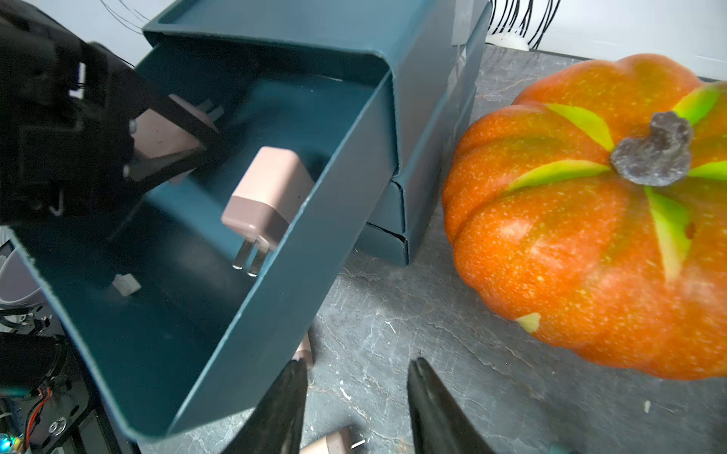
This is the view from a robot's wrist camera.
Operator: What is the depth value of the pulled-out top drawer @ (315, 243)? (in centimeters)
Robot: 10.8 cm
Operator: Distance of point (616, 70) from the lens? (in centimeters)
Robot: 18.5 cm
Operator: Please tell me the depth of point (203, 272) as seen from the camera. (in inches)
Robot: 6.4 in
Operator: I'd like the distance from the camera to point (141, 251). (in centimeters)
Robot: 17.5 cm
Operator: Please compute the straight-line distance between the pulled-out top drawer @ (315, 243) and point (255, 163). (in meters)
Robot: 0.060 m
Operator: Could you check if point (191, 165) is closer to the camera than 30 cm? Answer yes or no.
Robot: yes
